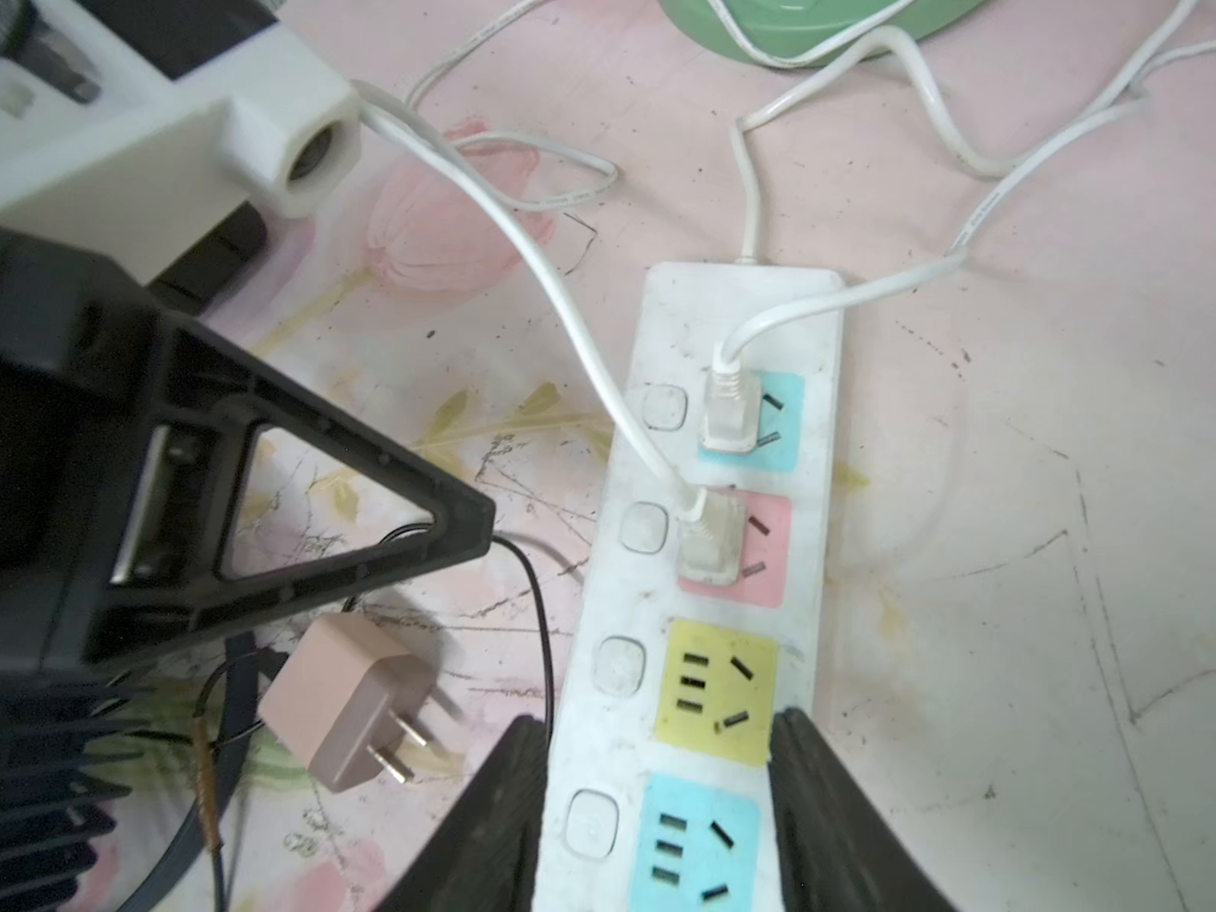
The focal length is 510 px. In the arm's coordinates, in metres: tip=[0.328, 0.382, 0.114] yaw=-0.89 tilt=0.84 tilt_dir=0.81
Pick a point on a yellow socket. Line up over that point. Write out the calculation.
Yellow socket: pixel (716, 690)
Spot straight below the gripper: (686, 710)
Gap right in the picture ≈ 0.009 m
Gap up in the picture ≈ 0.005 m
Picture right, in the arm's axes = (cos(yaw), sin(yaw)) = (cos(-0.89), sin(-0.89)) = (0.629, -0.777)
Picture up, in the arm's axes = (-sin(yaw), cos(yaw)) = (0.777, 0.629)
Move = gap right * picture right + gap up * picture up = 0.009 * (0.629, -0.777) + 0.005 * (0.777, 0.629) = (0.010, -0.004) m
New position = tip + move = (0.328, 0.382) + (0.010, -0.004) = (0.338, 0.378) m
Length of the move = sqrt(0.010^2 + (-0.004)^2) = 0.011 m
Lined up before the move (within 0.02 m)? 0.011 < 0.02, so yes
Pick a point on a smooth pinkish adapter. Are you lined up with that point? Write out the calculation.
Smooth pinkish adapter: pixel (339, 710)
Spot straight below the gripper: (686, 710)
Gap right in the picture ≈ -0.123 m
Gap up in the picture ≈ -0.003 m
Picture right, in the arm's axes = (cos(yaw), sin(yaw)) = (cos(-0.89), sin(-0.89)) = (0.629, -0.777)
Picture up, in the arm's axes = (-sin(yaw), cos(yaw)) = (0.777, 0.629)
Move = gap right * picture right + gap up * picture up = -0.123 * (0.629, -0.777) + (-0.003) * (0.777, 0.629) = (-0.080, 0.094) m
New position = tip + move = (0.328, 0.382) + (-0.080, 0.094) = (0.248, 0.476) m
Length of the move = sqrt((-0.080)^2 + 0.094^2) = 0.123 m
Lined up (within 0.02 m)? 0.123 >= 0.02, so no
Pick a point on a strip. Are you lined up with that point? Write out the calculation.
Strip: pixel (678, 316)
Spot straight below the gripper: (686, 710)
Gap right in the picture ≈ 0.000 m
Gap up in the picture ≈ 0.132 m
Picture right, in the arm's axes = (cos(yaw), sin(yaw)) = (cos(-0.89), sin(-0.89)) = (0.629, -0.777)
Picture up, in the arm's axes = (-sin(yaw), cos(yaw)) = (0.777, 0.629)
Move = gap right * picture right + gap up * picture up = 0.000 * (0.629, -0.777) + 0.132 * (0.777, 0.629) = (0.103, 0.083) m
New position = tip + move = (0.328, 0.382) + (0.103, 0.083) = (0.431, 0.465) m
Length of the move = sqrt(0.103^2 + 0.083^2) = 0.132 m
Lined up (within 0.02 m)? 0.132 >= 0.02, so no
